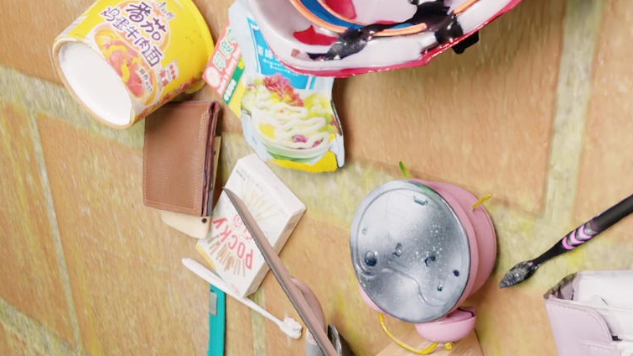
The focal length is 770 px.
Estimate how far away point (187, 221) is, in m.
0.85
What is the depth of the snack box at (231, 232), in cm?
83.8
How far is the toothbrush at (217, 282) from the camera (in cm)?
89.6
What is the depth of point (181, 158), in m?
0.82
